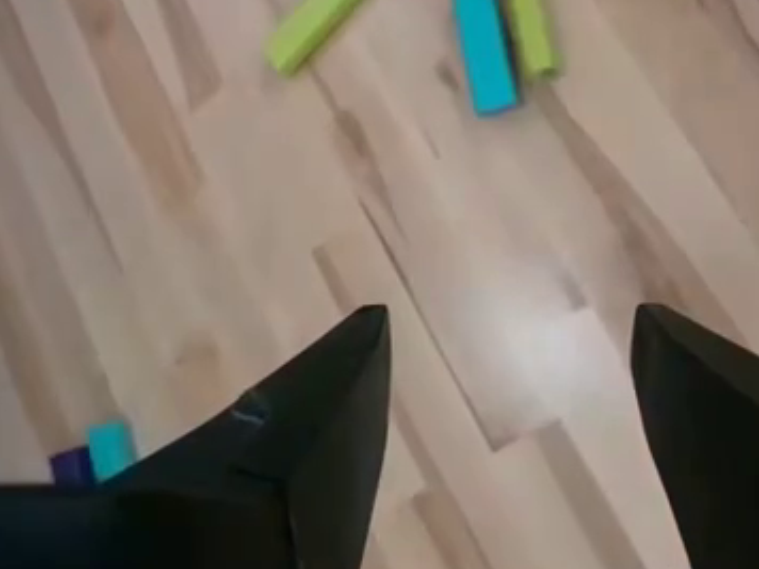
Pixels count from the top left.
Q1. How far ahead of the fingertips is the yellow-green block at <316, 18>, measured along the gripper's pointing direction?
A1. Around 13.6 inches to go.

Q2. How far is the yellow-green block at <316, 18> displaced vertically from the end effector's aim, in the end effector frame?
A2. 1.0 inches up in the wrist view.

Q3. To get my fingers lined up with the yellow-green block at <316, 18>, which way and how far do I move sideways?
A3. Something like 4.0 inches left.

